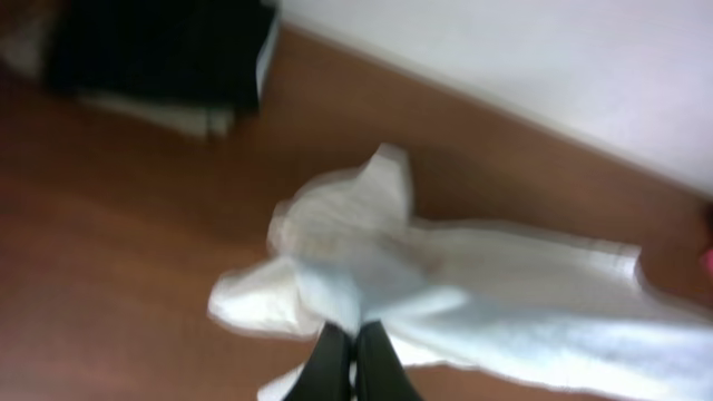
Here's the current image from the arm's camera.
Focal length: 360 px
**Question:** I need to know which of the spot at pixel (42, 49) and the spot at pixel (655, 87) is farther from the camera.
**Answer:** The spot at pixel (655, 87).

**Question:** How far from the camera would you say the spot at pixel (363, 89) is? Roughly is fine.
**Answer:** 63 cm.

**Question:** How far are the spot at pixel (431, 383) and the spot at pixel (568, 89) from each other? Roughly is fine.
**Answer:** 54 cm.

**Question:** Which of the two, the spot at pixel (431, 383) or the spot at pixel (568, 89), is further from the camera?
**Answer:** The spot at pixel (568, 89).

**Question:** How far from the spot at pixel (363, 89) is the spot at pixel (655, 87)? Roughly is fine.
**Answer:** 48 cm.

